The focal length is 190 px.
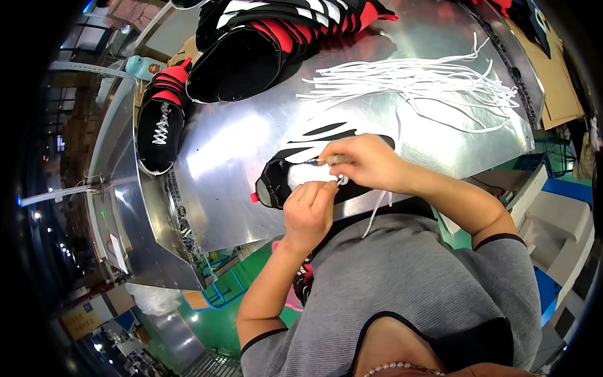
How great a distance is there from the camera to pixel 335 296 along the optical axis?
0.203m

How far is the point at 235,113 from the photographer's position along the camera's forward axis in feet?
1.290

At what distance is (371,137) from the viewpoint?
0.231 meters

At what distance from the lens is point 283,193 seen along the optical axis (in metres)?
0.347

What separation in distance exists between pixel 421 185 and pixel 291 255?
0.227 m

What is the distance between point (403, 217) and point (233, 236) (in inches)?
16.08

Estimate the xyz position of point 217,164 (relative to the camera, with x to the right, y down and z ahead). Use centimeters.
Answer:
(-23.7, -7.7, 42.1)

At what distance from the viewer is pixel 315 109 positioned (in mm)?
345

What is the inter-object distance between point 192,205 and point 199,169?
10.7 centimetres

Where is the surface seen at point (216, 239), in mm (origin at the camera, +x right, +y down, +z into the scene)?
(-262, 116, 455)

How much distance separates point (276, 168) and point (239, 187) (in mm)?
121

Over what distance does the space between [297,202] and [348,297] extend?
0.150m

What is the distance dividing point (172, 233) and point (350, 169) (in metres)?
0.535

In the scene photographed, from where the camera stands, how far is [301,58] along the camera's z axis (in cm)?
33.5

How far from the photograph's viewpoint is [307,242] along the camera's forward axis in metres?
0.288

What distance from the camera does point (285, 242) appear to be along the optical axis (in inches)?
12.30

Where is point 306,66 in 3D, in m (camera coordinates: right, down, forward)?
(-0.017, -0.273, 0.341)

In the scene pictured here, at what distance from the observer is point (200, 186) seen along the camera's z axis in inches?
17.54
